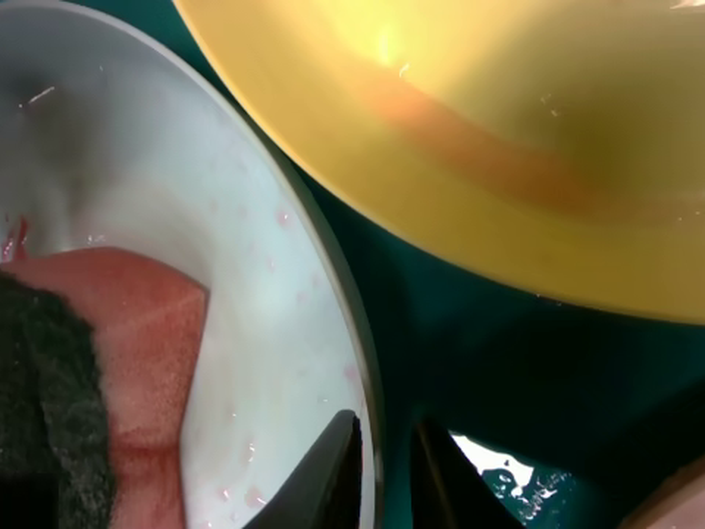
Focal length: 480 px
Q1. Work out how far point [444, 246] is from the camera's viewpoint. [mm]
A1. 75 mm.

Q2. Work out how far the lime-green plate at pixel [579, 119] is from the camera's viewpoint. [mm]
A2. 79 mm.

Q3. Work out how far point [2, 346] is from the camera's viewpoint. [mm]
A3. 113 mm.

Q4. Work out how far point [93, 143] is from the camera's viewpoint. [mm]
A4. 132 mm.

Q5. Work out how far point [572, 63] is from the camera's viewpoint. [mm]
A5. 77 mm.

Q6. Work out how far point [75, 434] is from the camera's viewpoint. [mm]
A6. 118 mm.

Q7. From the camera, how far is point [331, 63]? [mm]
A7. 89 mm.

